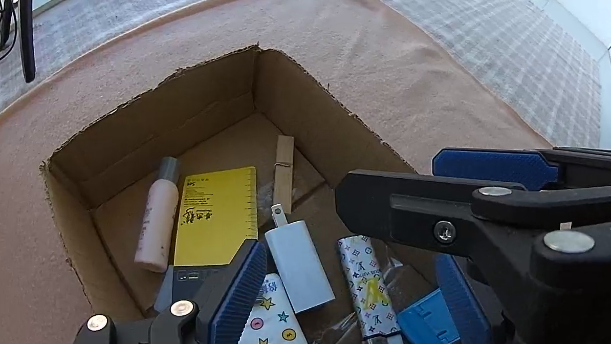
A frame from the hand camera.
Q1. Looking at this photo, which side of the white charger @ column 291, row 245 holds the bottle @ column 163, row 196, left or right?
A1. left

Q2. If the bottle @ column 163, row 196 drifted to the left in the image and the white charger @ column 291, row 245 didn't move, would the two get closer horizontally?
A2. no

